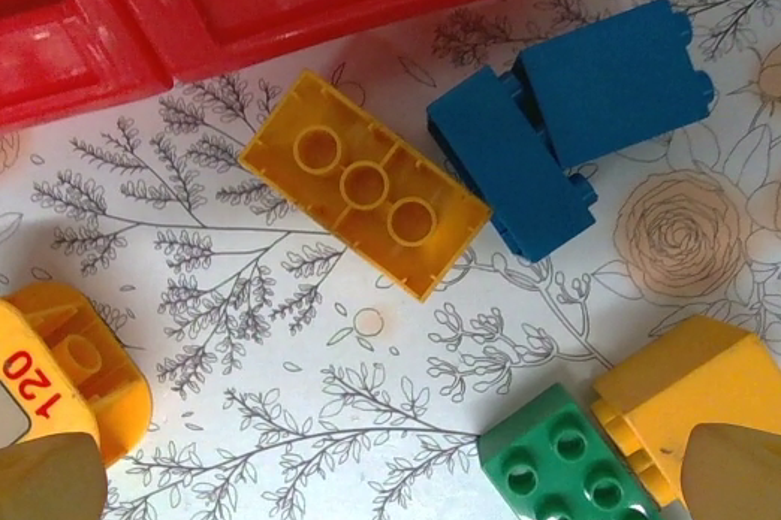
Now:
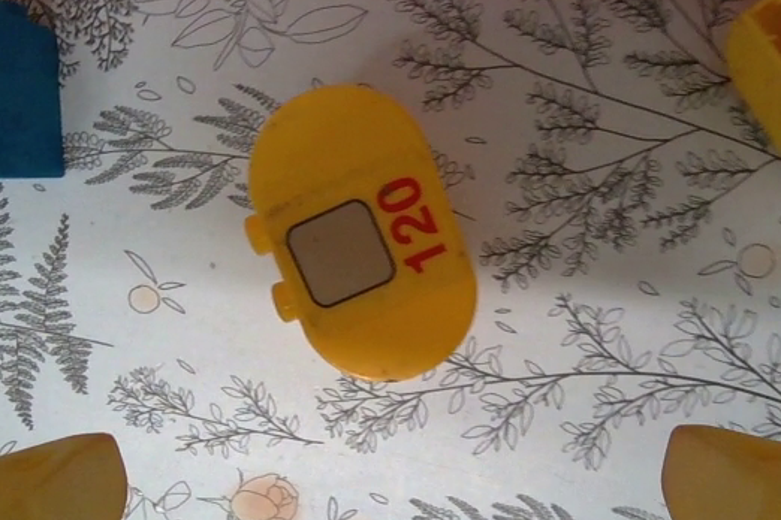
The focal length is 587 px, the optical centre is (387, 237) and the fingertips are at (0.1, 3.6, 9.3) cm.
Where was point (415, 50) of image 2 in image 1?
[64, 232]
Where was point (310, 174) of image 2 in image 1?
out of view
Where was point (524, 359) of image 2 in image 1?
[215, 448]
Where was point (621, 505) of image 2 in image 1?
out of view
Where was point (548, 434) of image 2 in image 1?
[253, 505]
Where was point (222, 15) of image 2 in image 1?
out of view
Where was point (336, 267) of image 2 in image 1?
out of view
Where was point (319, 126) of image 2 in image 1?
out of view
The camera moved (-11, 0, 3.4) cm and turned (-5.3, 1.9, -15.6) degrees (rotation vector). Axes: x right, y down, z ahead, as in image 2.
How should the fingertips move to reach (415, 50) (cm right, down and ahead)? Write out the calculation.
Same point in image 1: (64, 232)
Lens distortion: small
Without the rotation = (64, 232) rotated by (5.3, -1.9, 15.6) degrees = (55, 85)
Disparity in x = 55 − 415 = -360 px
Pixels from centre = 55 − 387 = -332 px
Depth = (focal length × move right − pixels from centre × move ahead) ÷ disparity = (587 × (-11) − (-332) × 3.4) ÷ (-360) = (-6457 − (-1128.8)) ÷ (-360) = -5328.2 ÷ (-360) = 14.8 cm
Right of the camera = (x − centre x) × depth ÷ focal length = (415 − 387) × 14.8 ÷ 587 = 0.7 cm
Down from the camera = (y − centre y) × depth ÷ focal length = (50 − 237) × 14.8 ÷ 587 = -4.7 cm
From the fingertips = (right, down, depth) − fingertips = (0.7, -4.7, 14.8) − (0.1, 3.6, 9.3) = (0.6, -8.3, 5.5) cm
Between the fingers? no
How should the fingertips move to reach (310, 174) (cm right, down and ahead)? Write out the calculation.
Same point in image 1: out of view, so can't triangulate
Estimated depth ≈ 12.0 cm
Right of the camera = (x − centre x) × depth ÷ focal length = (310 − 387) × 12.0 ÷ 587 = -1.6 cm
Down from the camera = (y − centre y) × depth ÷ focal length = (174 − 237) × 12.0 ÷ 587 = -1.3 cm
From the fingertips = (right, down, depth) − fingertips = (-1.6, -1.3, 12.0) − (0.1, 3.6, 9.3) = (-1.7, -4.9, 2.7) cm
Between the fingers? no
